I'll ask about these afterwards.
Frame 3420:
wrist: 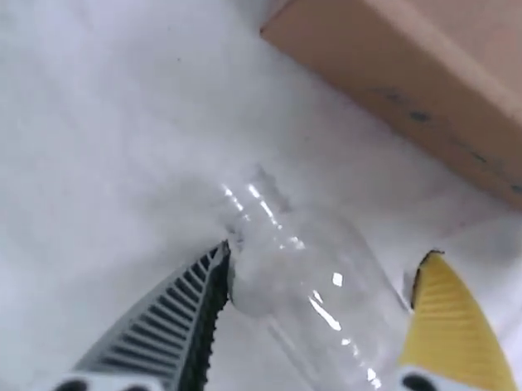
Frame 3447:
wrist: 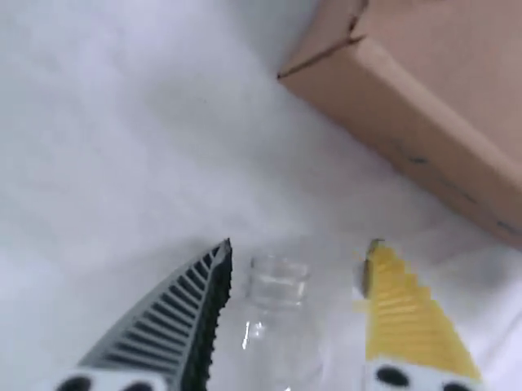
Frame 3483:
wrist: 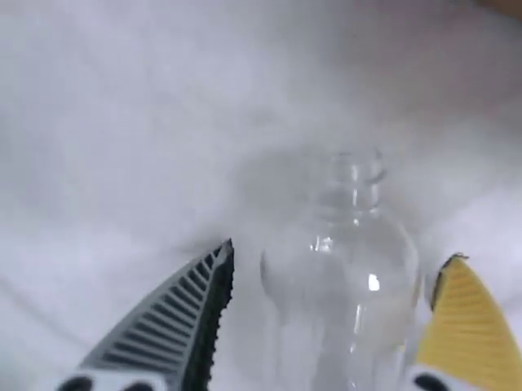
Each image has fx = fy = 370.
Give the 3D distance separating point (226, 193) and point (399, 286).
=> About 6.6 centimetres, straight-line.
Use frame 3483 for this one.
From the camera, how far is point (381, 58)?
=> 10.9 centimetres or so.
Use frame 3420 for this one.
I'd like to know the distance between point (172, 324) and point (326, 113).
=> Roughly 8.2 centimetres.
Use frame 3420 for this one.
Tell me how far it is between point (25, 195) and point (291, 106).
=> Straight line: 8.6 centimetres.
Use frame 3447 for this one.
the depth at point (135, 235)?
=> About 12.4 centimetres.
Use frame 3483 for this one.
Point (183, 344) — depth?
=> Its depth is about 8.7 centimetres.
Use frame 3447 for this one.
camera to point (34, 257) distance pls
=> 11.8 centimetres, roughly.
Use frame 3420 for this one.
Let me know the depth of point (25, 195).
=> Estimated at 11.2 centimetres.
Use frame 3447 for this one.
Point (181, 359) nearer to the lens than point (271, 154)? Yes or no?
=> yes
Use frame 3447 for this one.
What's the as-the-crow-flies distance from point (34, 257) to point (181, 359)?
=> Roughly 6.8 centimetres in a straight line.
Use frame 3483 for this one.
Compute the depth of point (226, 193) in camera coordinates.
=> Depth: 12.8 centimetres.
